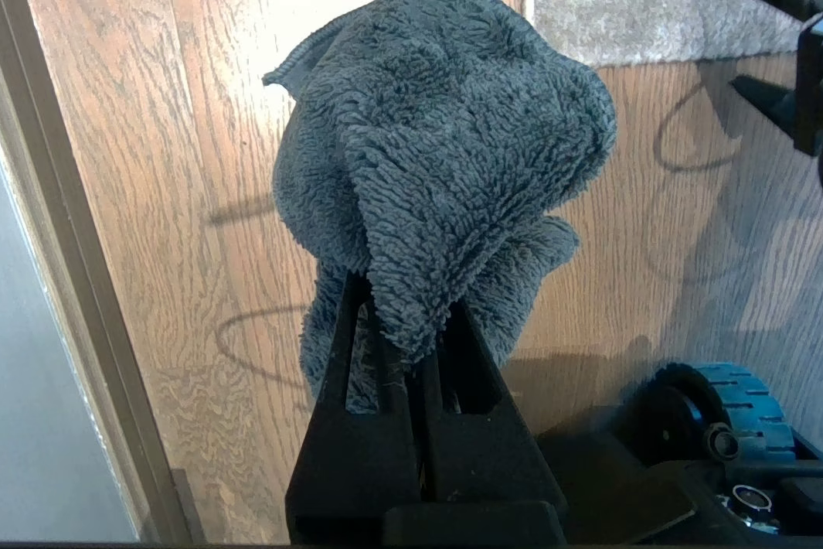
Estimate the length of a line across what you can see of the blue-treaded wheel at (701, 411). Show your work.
Physical span ≈ 13.4 cm
Edges: (636, 411), (782, 412)
Span in the image = √((782 - 636)² + (412 - 411)²) = 146 px
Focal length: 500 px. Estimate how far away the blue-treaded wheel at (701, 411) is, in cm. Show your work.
Distance = focal length · physical span / span in the image = 500 · 13.4 / 146 = 45.9 cm
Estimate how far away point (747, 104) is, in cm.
43.3
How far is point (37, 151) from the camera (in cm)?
40.8
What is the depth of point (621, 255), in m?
0.49
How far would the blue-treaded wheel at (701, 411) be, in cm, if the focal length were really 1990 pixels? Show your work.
Distance = focal length · physical span / span in the image = 1990 · 13.4 / 146 = 182.6 cm
